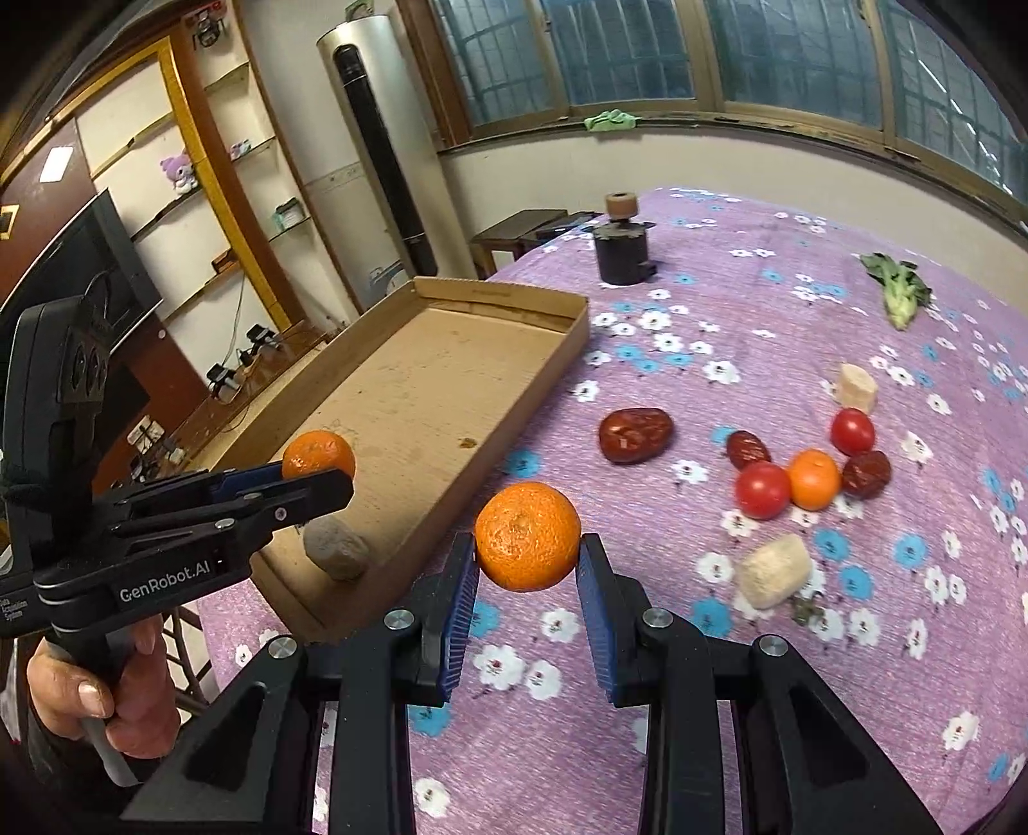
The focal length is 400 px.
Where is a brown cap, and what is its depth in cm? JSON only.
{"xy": [622, 204], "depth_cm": 32.7}
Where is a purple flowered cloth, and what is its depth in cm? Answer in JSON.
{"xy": [762, 297], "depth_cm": 31.2}
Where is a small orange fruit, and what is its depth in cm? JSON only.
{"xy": [530, 528], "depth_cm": 10.9}
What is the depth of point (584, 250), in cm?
43.8
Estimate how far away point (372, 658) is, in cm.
6.2
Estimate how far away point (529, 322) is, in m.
0.341
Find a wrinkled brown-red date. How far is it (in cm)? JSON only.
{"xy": [633, 436], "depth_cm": 21.5}
